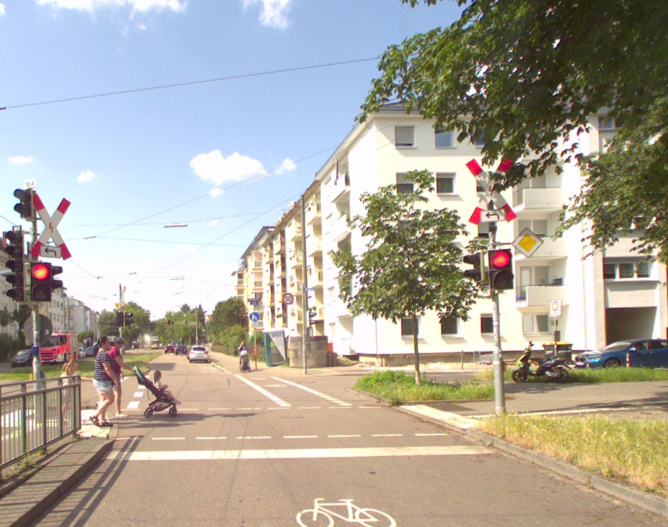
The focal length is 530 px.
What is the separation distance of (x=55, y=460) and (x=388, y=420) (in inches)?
242

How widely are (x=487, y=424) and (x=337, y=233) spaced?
102 feet

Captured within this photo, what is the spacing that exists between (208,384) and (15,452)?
1471 cm

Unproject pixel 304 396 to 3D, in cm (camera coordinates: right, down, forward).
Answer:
(-87, 364, 1470)

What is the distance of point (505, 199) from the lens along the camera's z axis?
11.2 metres

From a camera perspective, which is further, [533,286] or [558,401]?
[533,286]

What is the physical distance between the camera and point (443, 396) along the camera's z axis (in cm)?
1320

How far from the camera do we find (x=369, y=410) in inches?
452

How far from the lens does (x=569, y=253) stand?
3469 centimetres

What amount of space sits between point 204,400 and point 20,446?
27.9ft

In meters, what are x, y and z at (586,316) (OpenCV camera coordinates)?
(13.35, 3.13, 33.33)

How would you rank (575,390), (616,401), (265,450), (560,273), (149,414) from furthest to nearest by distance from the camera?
1. (560,273)
2. (575,390)
3. (616,401)
4. (149,414)
5. (265,450)

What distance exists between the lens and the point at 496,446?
774 centimetres

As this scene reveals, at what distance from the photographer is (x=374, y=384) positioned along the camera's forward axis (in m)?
15.7

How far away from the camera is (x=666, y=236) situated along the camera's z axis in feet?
59.4

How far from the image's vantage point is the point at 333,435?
8.33 m

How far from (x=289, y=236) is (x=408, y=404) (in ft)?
141

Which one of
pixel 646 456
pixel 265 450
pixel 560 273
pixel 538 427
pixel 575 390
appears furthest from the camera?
pixel 560 273

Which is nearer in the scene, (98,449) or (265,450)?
(98,449)

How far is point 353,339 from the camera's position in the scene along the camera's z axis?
131 ft

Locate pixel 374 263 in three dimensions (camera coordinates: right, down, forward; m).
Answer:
(0.98, 0.05, 15.50)

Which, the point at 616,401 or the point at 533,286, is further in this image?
the point at 533,286

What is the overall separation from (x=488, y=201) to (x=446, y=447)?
17.1 ft
